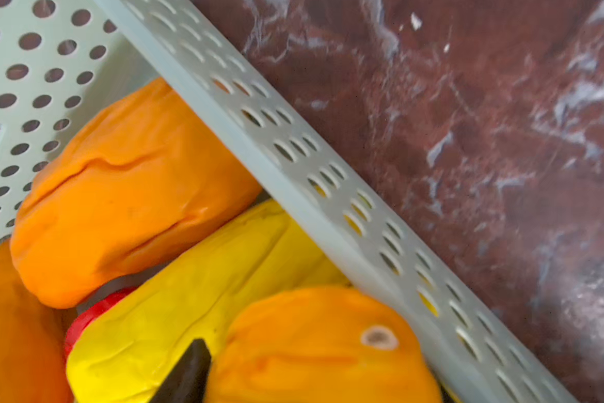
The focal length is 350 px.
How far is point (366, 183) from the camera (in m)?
0.15
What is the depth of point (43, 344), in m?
0.14
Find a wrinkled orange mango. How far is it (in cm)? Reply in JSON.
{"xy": [368, 386], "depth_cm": 6.0}
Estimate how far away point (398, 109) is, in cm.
14.5
